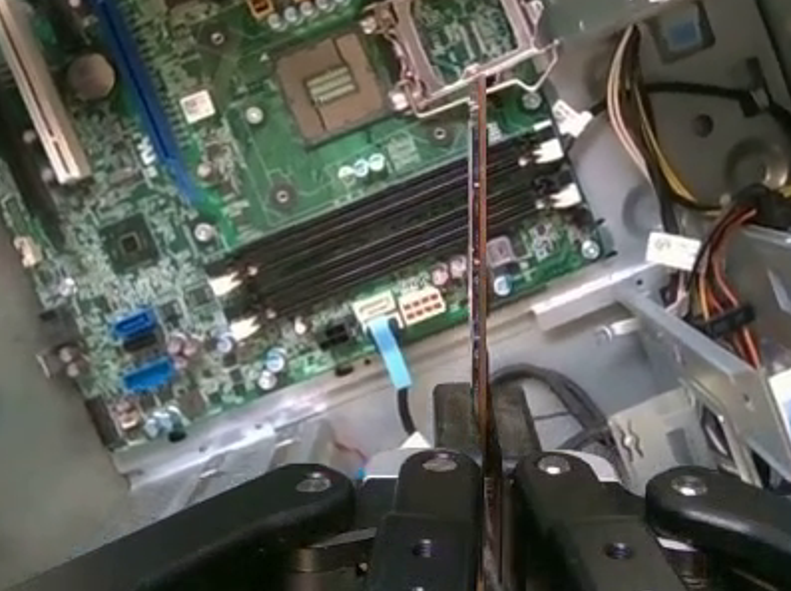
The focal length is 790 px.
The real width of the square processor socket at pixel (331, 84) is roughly 4.1 cm.
